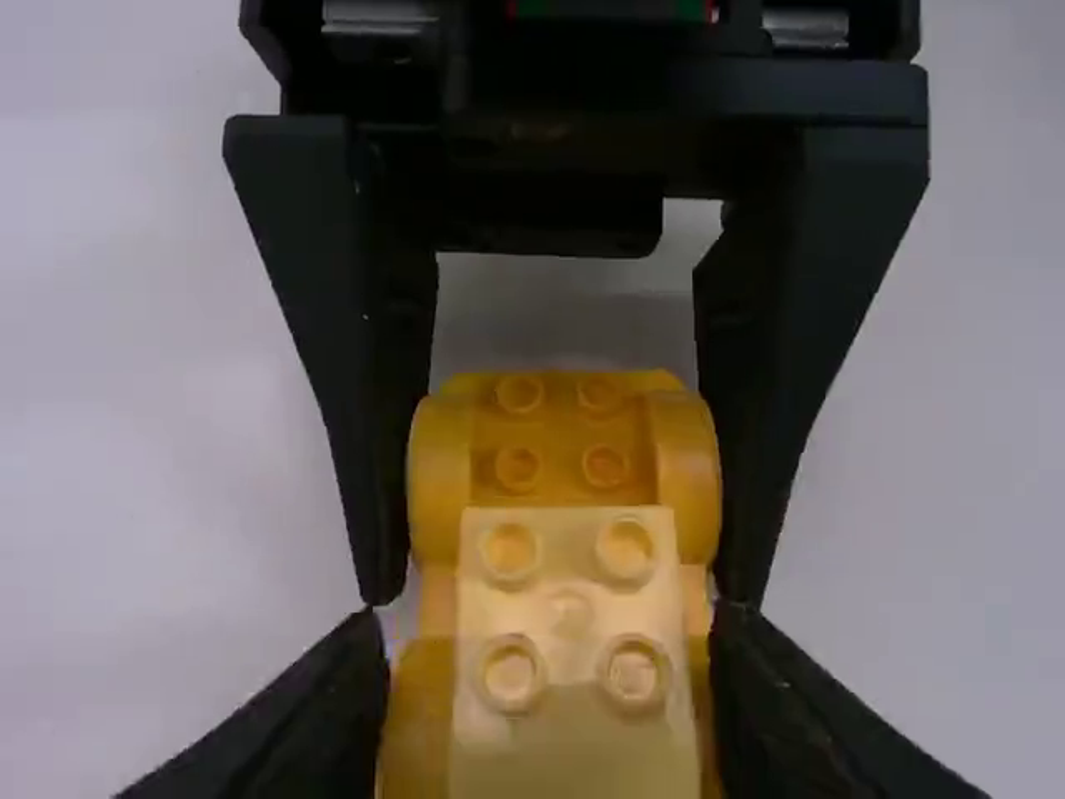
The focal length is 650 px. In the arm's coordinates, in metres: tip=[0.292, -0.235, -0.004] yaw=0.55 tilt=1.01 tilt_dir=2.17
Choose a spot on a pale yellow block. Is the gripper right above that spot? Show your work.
Pale yellow block: pixel (569, 573)
Where the gripper would land: (550, 641)
Error right in the picture ≈ 0.004 m
Error up in the picture ≈ 0.008 m
Picture right, in the arm's axes = (cos(yaw), sin(yaw)) = (cos(0.55), sin(0.55)) = (0.853, 0.523)
Picture up, in the arm's axes = (-sin(yaw), cos(yaw)) = (-0.523, 0.853)
Move = error right × picture right + error up × picture up = 0.004 × (0.853, 0.523) + 0.008 × (-0.523, 0.853) = (-0.001, 0.009) m
Goal = tip + move = (0.292, -0.235) + (-0.001, 0.009) = (0.291, -0.226) m
Distance to move = √((-0.001)² + 0.009²) = 0.009 m
Lined up (within 0.02 m)? 0.009 < 0.02, so yes
